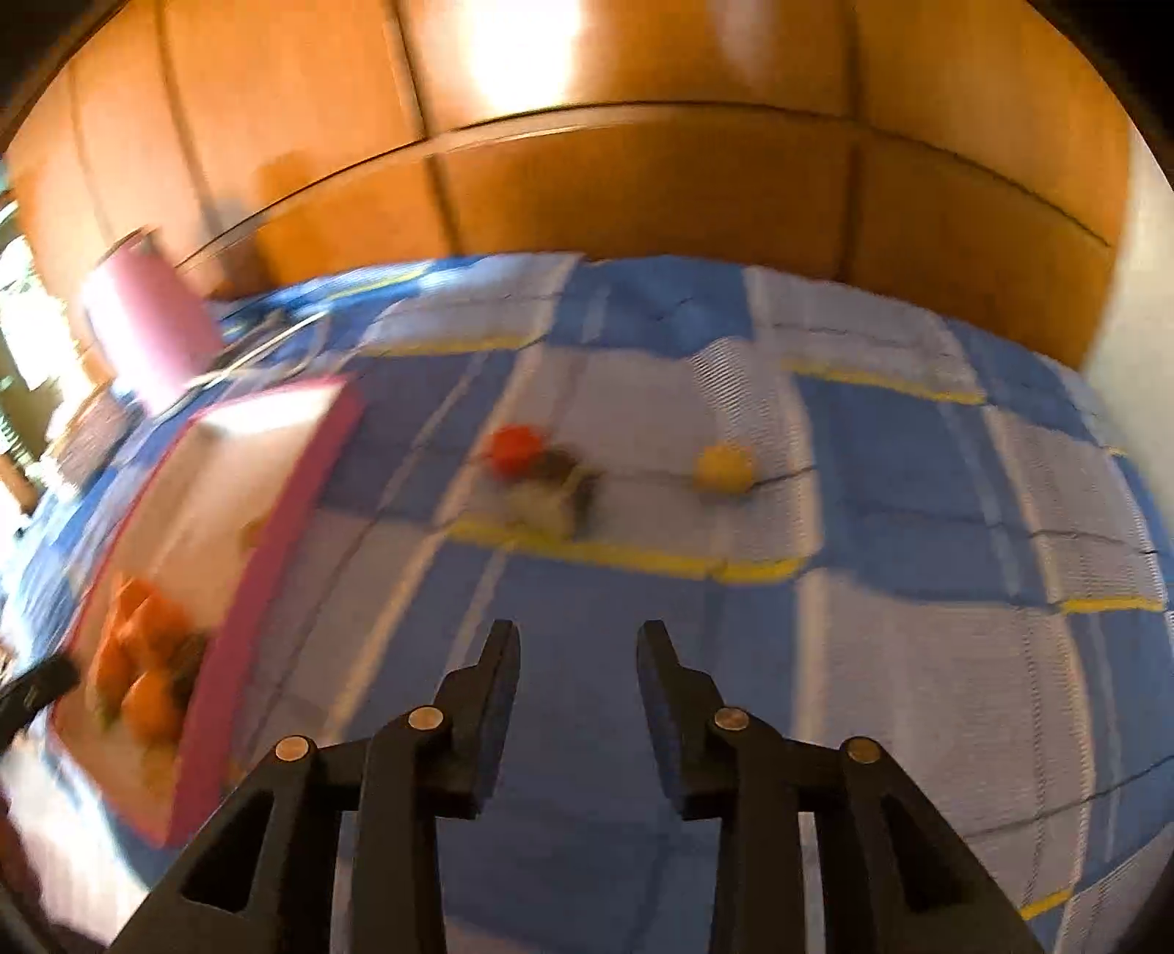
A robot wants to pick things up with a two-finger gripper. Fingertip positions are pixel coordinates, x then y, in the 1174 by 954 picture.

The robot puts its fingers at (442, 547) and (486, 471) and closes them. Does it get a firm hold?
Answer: No

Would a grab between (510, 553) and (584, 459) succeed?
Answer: Yes

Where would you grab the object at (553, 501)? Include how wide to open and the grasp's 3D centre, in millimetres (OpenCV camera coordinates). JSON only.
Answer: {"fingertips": [[489, 521], [615, 492]], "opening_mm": 58, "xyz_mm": [-11, -2, 203]}

